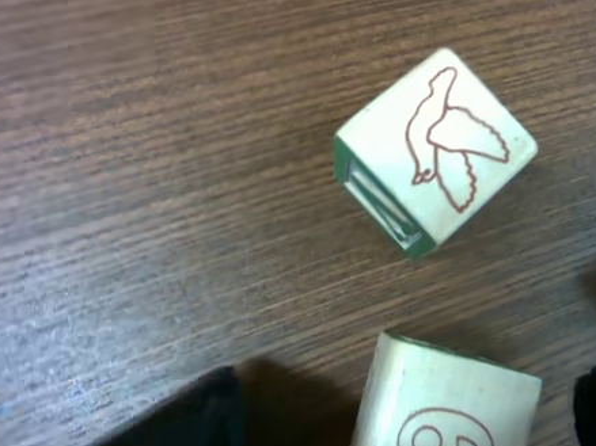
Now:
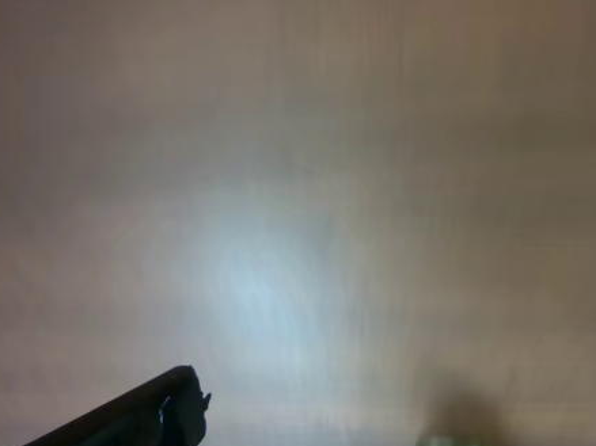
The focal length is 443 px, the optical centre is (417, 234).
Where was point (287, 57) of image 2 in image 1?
out of view
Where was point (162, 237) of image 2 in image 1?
out of view
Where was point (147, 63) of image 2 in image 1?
out of view
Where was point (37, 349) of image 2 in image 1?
out of view
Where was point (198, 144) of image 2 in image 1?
out of view
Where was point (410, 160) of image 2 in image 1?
out of view
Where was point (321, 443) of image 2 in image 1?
out of view
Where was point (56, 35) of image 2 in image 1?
out of view
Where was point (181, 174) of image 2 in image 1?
out of view
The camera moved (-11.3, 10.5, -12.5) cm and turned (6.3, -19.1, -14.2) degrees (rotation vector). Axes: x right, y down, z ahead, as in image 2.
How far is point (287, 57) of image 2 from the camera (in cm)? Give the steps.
Match in image 1: out of view, so can't triangulate
Depth ≈ 26.1 cm
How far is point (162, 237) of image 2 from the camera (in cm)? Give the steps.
Match in image 1: out of view, so can't triangulate
Depth ≈ 23.7 cm
